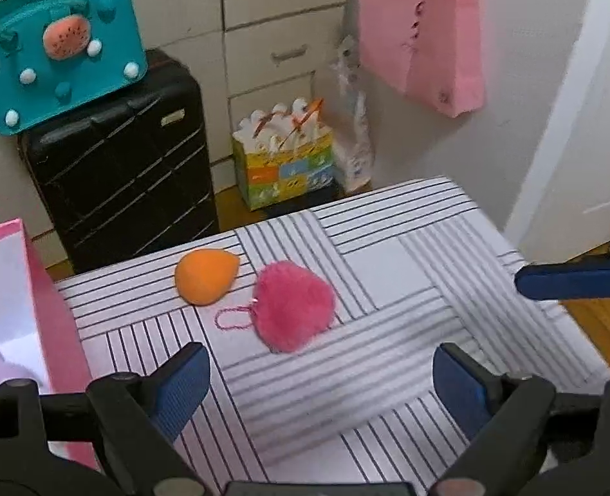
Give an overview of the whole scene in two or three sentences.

A table with a black-and-white line pattern holds a fluffy pink ball and an orange teardrop-shaped item, with part of a pink-sided container at the left edge and the dark fingers of a gripper in the foreground. Behind the table are a black suitcase with a teal item on top, pale drawers, and a colorful bag on the wooden floor. A pink bag hangs near the wall at the upper right.

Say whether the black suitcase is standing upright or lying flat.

The black suitcase is standing upright.

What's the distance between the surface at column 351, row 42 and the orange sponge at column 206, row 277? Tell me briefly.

About 983 mm, straight-line.

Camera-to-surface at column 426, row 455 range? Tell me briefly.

Approximately 284 mm.

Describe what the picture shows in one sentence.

A gripper reaches over a table with a striped white covering, on which a fluffy pink pompom with a loop and a smooth orange teardrop-shaped object lie side by side.

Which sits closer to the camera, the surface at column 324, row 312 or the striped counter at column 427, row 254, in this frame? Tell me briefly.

I'd say the surface at column 324, row 312.

